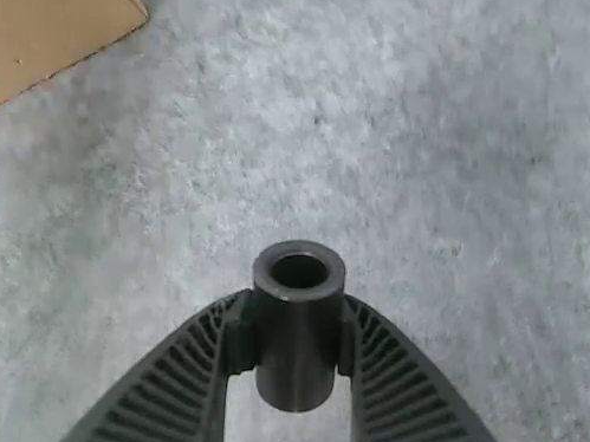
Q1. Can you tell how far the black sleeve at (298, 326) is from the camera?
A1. 0.113 m

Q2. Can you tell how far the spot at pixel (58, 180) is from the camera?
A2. 0.298 m

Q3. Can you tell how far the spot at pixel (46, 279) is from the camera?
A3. 0.291 m

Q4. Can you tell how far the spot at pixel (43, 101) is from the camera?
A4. 0.308 m

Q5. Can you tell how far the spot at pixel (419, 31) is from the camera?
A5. 0.272 m

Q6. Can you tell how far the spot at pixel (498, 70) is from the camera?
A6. 0.262 m

